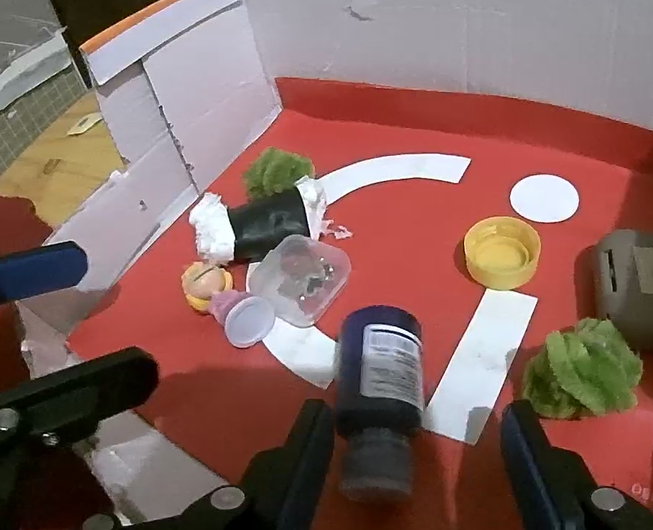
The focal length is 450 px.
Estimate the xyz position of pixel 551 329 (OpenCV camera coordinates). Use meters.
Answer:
(0.081, 0.023, 0.148)

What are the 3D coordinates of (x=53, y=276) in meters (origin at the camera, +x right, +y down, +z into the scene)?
(-0.113, 0.003, 0.162)

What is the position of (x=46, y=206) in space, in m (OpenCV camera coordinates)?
(-0.249, -0.054, 0.341)

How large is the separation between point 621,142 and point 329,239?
147 mm

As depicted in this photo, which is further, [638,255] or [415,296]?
[415,296]

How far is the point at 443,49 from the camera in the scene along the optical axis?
205mm

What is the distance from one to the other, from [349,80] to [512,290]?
0.521ft

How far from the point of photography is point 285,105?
0.290 m

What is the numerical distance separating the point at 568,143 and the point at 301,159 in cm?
13.3

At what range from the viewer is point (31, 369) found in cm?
14.9

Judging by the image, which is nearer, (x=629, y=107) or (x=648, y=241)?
(x=648, y=241)

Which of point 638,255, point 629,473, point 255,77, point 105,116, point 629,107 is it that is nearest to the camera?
point 629,473

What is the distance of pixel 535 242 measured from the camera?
164mm

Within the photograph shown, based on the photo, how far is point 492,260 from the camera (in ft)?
0.560

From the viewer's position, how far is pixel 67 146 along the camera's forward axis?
0.421 metres

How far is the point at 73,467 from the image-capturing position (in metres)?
0.163

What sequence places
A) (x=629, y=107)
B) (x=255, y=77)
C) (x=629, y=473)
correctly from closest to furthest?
(x=629, y=473) < (x=629, y=107) < (x=255, y=77)

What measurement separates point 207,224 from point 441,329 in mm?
114

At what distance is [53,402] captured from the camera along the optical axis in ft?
0.327

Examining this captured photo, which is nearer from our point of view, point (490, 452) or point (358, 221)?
point (490, 452)

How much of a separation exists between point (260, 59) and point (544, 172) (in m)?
0.188

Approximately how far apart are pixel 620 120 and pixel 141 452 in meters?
0.241

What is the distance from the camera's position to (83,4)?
2.956 feet
